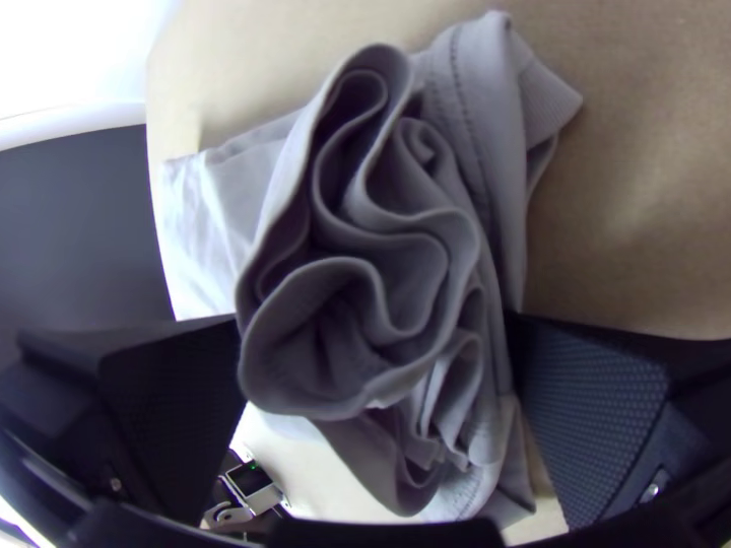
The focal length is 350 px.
Relative to the camera, is the surface at (375, 470) nearer than the surface at (662, 222)? True or false? False.
Relative to the camera, is the surface at (506, 48) nearer than the surface at (465, 413)? True or false? True.
Relative to the camera, is the surface at (476, 65) nearer than the surface at (270, 474)? True or false? True.
What's the distance from my viewpoint to the surface at (569, 228)? Approximately 8.6 cm.
